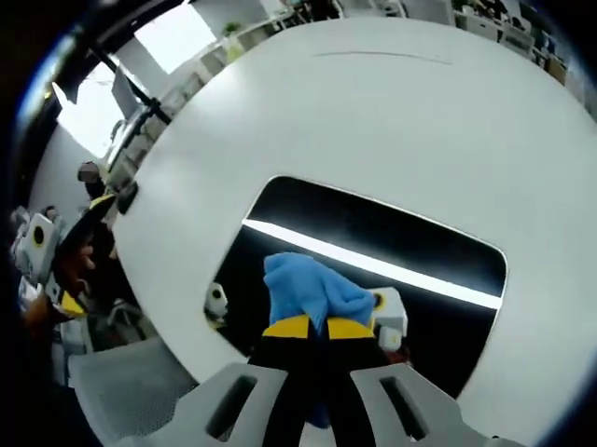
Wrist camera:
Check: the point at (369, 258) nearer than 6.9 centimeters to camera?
No.
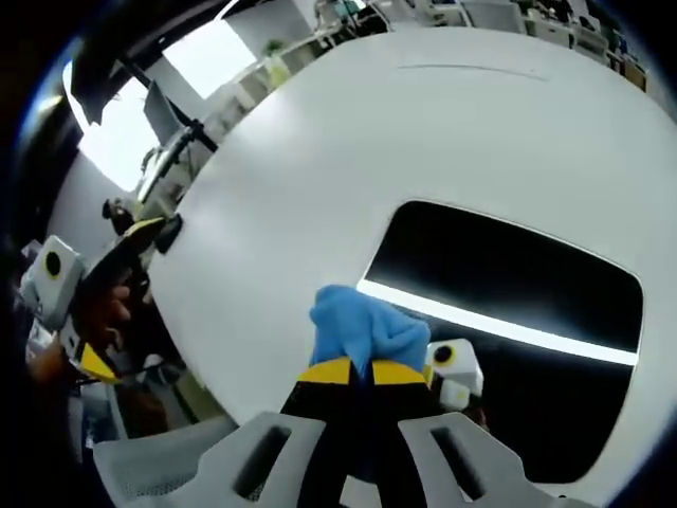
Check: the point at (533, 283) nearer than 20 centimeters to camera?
Yes.
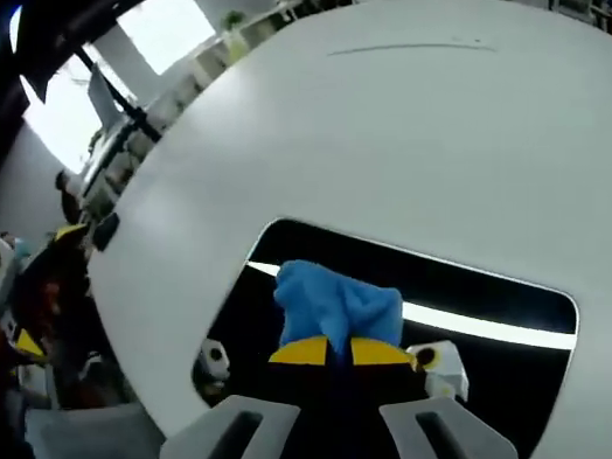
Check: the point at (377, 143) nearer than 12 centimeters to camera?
No.
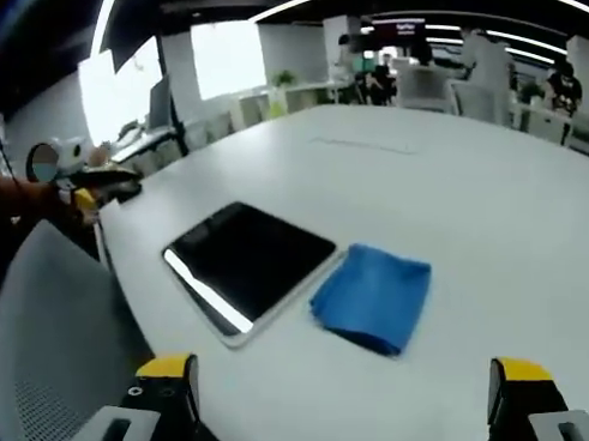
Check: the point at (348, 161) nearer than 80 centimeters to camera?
Yes.
